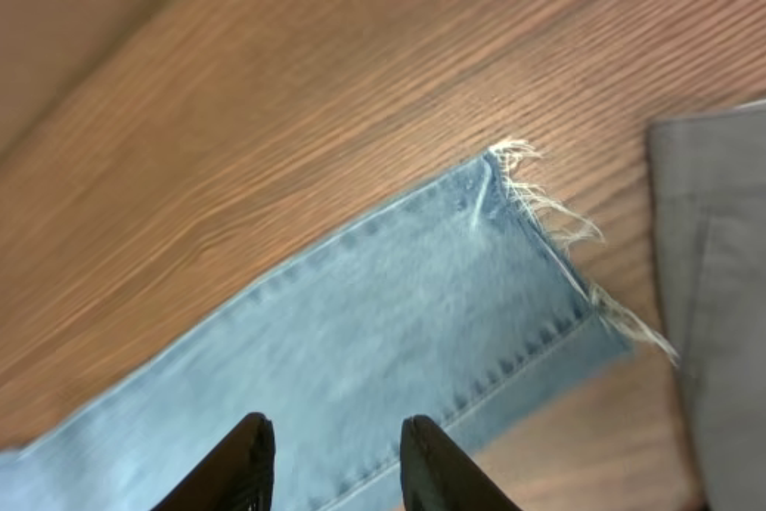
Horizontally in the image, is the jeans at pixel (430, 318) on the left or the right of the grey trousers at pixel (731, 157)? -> Left
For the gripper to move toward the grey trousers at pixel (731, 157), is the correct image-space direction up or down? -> Up
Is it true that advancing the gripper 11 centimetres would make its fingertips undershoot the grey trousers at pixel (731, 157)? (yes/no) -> Yes
